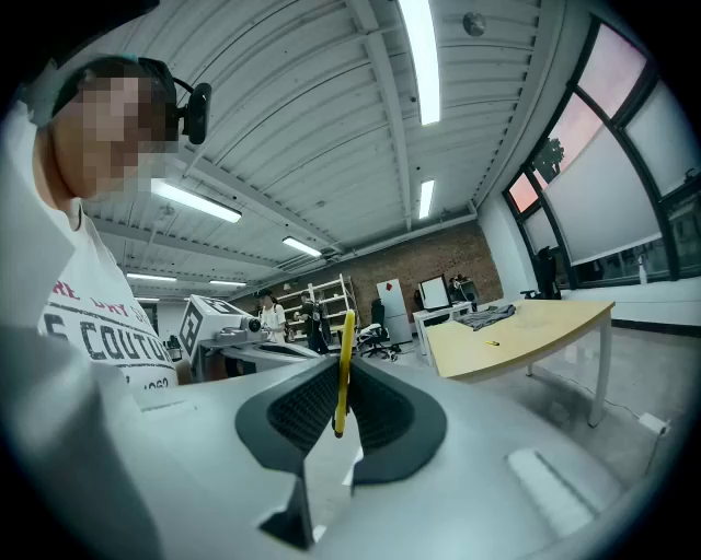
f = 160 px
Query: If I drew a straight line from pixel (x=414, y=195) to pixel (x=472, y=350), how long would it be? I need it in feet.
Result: ~10.1 feet
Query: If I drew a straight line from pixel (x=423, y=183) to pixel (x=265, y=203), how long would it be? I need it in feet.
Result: ~7.5 feet
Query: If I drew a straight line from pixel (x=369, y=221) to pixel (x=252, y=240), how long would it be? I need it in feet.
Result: ~8.6 feet
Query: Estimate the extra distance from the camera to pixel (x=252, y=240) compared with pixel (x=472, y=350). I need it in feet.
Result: ~8.4 feet
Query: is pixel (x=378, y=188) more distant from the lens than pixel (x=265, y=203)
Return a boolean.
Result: true
